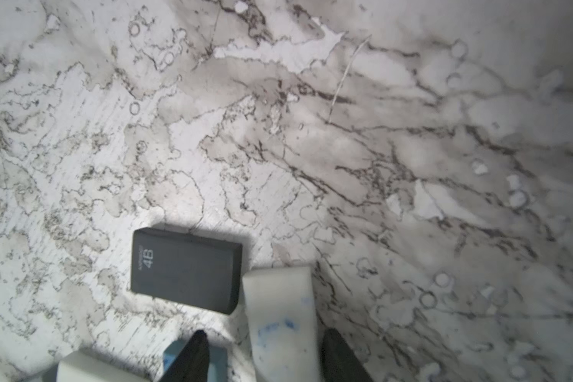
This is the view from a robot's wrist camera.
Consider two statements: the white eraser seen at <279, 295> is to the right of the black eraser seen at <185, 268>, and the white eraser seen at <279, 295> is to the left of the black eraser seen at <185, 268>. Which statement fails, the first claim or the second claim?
The second claim
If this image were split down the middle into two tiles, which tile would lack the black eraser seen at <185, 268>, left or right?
Right
